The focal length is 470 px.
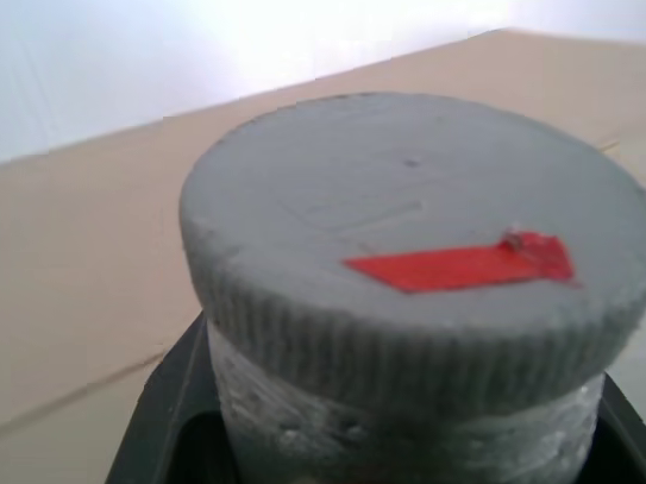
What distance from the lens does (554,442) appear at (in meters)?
0.059

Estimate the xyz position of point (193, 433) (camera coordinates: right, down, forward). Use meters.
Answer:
(-0.017, 0.025, 0.060)

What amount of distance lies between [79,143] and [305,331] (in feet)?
1.835

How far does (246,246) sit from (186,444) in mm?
27

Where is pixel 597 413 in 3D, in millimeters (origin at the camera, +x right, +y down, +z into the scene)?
(38, 24, 64)

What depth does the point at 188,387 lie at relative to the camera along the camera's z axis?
0.210 ft

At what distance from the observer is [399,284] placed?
0.170 ft

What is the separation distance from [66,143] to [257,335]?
1.784ft

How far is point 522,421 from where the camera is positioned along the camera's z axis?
0.056 metres

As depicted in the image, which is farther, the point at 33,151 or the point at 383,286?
the point at 33,151

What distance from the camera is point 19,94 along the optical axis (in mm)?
467

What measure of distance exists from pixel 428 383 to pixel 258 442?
0.024m

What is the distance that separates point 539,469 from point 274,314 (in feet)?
0.132

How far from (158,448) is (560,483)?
5.3 centimetres

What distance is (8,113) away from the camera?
1.535ft

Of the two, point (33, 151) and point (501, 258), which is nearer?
point (501, 258)

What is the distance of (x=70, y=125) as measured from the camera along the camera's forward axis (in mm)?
504

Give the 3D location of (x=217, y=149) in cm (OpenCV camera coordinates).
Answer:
(-1.4, -1.3, 6.3)

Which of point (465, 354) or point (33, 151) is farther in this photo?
point (33, 151)

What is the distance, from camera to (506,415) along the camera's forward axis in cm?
5.5

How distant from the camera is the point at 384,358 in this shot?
5.0 centimetres
